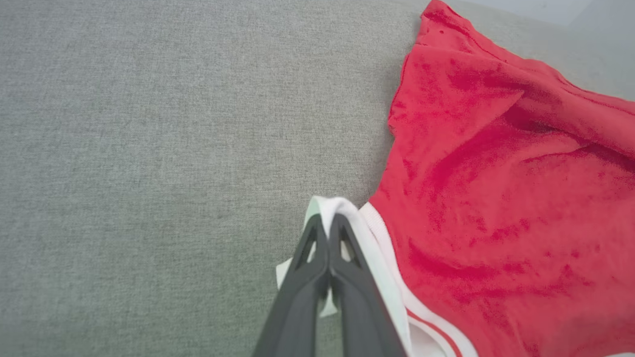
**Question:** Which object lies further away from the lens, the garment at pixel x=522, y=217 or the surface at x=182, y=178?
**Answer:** garment at pixel x=522, y=217

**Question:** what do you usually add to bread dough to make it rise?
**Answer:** yeast

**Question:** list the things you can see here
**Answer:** a red cloth item with white trim, a grey fabric surface and a dark two-fingered gripper.

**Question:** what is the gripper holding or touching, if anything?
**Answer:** the white edge of the cloth

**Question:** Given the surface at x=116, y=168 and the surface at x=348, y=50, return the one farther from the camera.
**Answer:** surface at x=348, y=50

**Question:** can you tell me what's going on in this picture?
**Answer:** a dark gripper is at the white edge of a piece of red cloth lying on a grey woven fabric surface.

